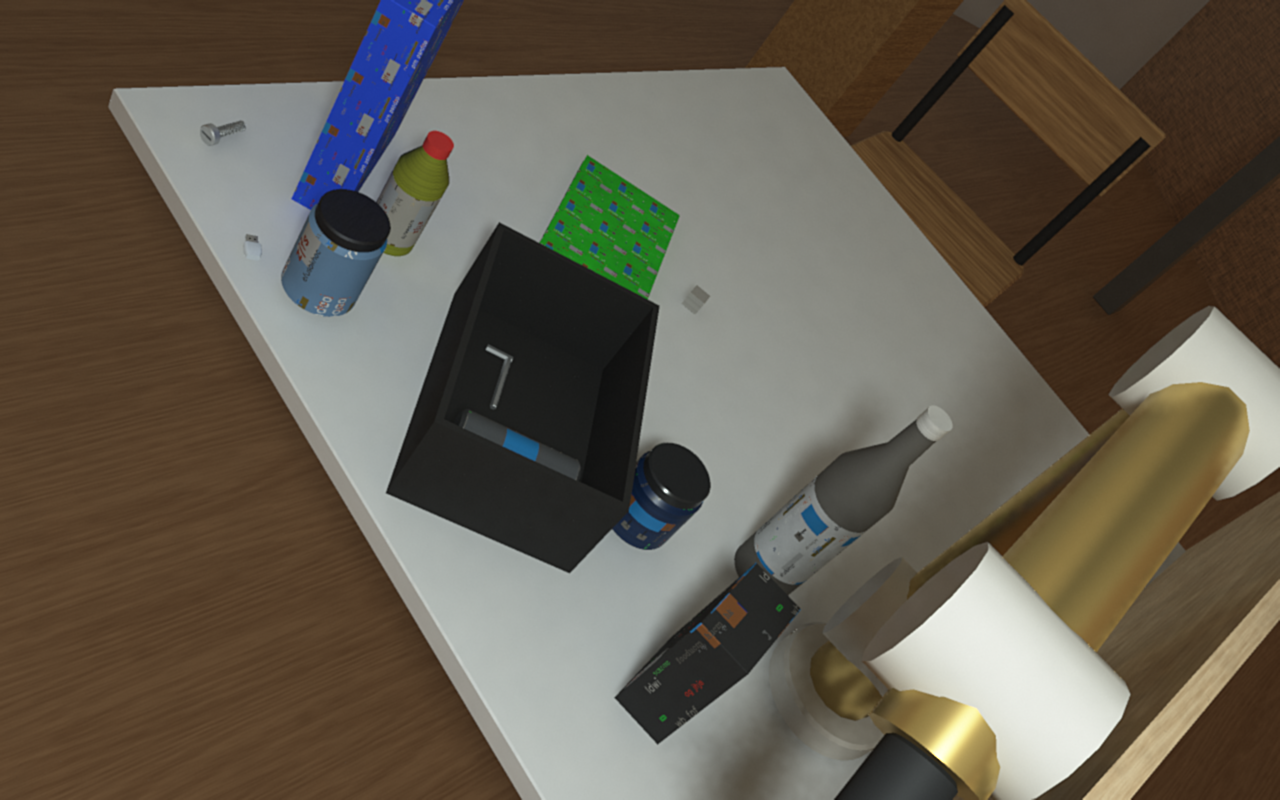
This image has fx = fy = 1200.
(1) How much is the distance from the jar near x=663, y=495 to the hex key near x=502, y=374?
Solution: about 0.24 m
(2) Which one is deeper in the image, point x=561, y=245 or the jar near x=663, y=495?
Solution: point x=561, y=245
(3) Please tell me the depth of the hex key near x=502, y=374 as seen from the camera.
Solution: about 1.30 m
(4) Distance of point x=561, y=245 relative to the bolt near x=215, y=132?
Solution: about 0.42 m
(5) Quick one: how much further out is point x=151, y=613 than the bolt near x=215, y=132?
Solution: about 0.35 m
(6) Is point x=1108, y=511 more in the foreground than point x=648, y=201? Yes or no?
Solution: yes
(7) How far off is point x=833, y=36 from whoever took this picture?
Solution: about 3.29 m
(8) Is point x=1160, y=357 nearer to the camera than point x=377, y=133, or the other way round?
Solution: point x=1160, y=357
